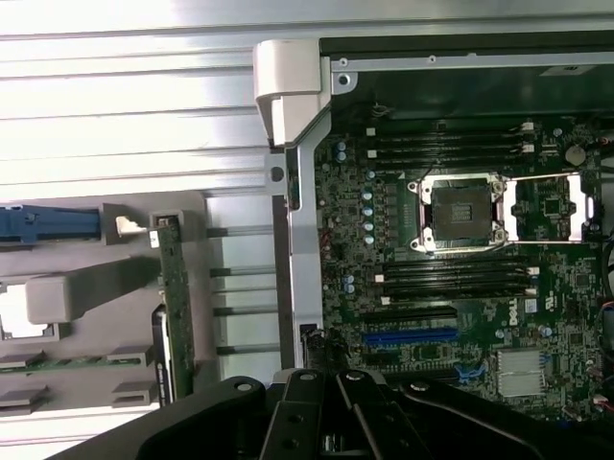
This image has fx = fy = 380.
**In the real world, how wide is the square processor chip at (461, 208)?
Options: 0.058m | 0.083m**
0.058m

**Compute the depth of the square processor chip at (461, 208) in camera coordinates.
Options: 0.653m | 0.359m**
0.359m

